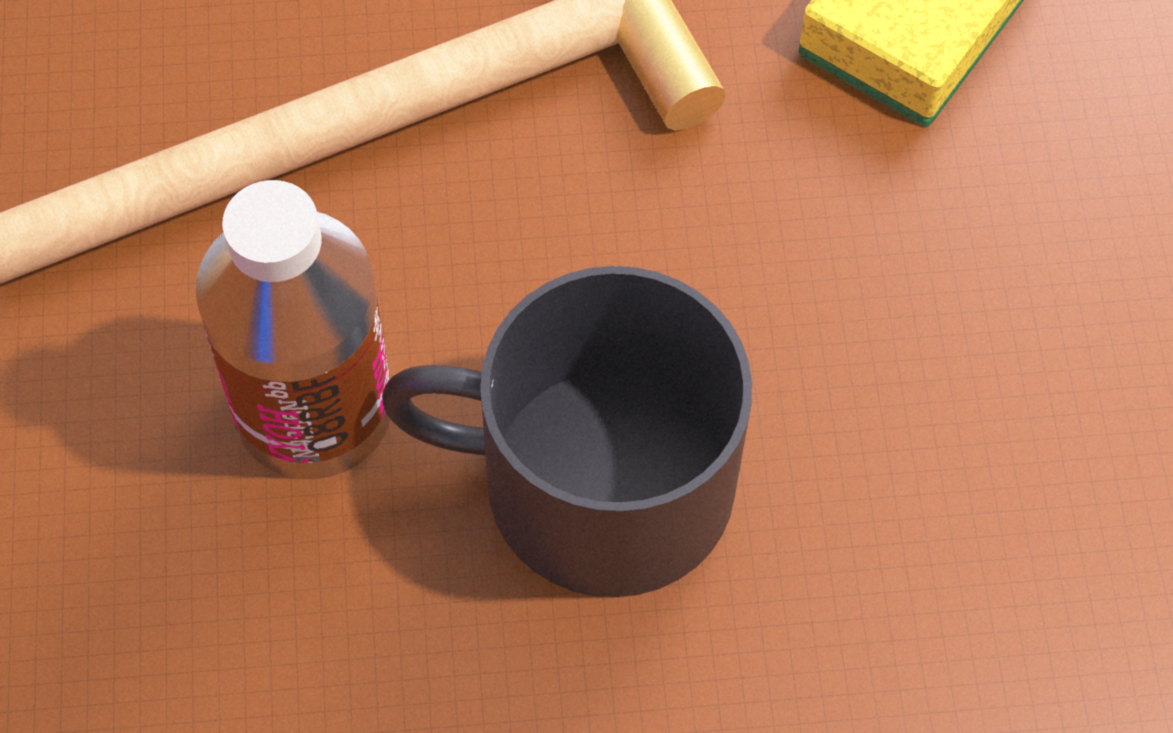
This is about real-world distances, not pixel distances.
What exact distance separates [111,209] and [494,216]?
146 mm

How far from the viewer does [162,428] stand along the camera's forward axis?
2.726 ft

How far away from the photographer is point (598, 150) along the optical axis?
0.886 metres

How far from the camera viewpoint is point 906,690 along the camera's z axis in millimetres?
789

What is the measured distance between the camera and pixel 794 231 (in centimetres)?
87.1

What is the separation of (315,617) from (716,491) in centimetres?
15.4

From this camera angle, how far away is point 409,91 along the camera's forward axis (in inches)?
34.24

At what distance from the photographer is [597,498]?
32.12 inches

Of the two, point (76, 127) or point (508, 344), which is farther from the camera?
point (76, 127)

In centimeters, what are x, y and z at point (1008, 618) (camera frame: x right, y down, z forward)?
(15.1, 9.0, 80.1)

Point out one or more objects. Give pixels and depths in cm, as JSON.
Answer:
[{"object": "bottle", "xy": [295, 333], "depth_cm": 73.1}]

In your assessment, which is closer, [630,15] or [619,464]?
[619,464]

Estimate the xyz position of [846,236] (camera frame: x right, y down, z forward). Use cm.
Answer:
(10.1, -5.0, 87.0)

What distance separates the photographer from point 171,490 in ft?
2.690

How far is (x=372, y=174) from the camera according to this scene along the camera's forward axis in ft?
2.888

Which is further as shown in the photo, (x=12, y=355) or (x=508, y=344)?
(x=12, y=355)

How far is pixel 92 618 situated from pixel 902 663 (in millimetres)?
288

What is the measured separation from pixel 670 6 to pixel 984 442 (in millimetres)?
213
